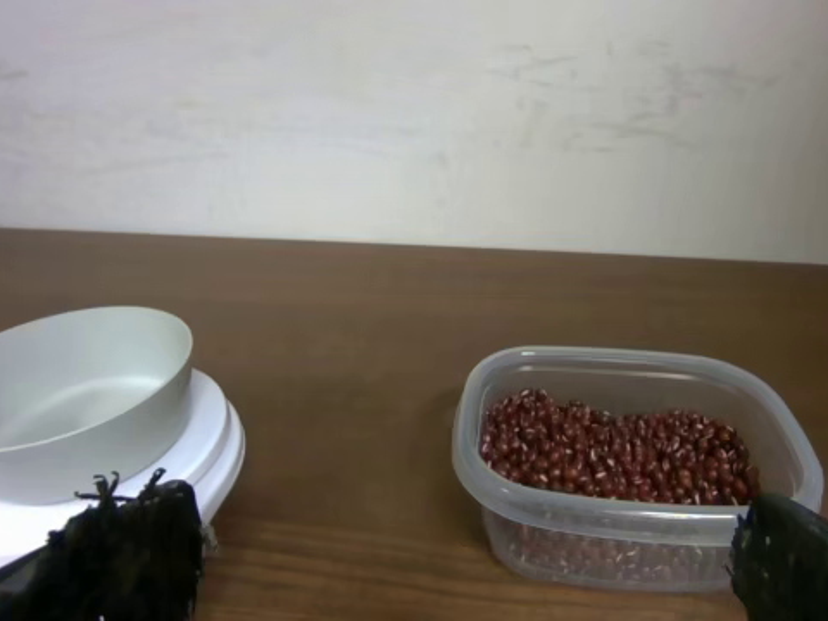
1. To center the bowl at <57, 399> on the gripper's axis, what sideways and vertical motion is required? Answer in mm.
left by 240 mm / down by 107 mm
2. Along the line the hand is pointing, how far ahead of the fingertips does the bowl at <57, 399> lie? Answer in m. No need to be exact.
0.19 m
